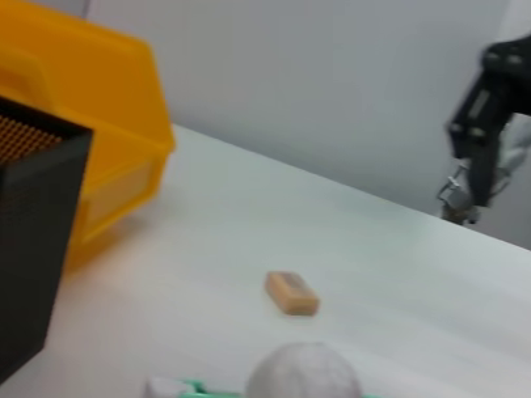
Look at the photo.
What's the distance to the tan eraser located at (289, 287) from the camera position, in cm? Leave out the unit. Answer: 48.2
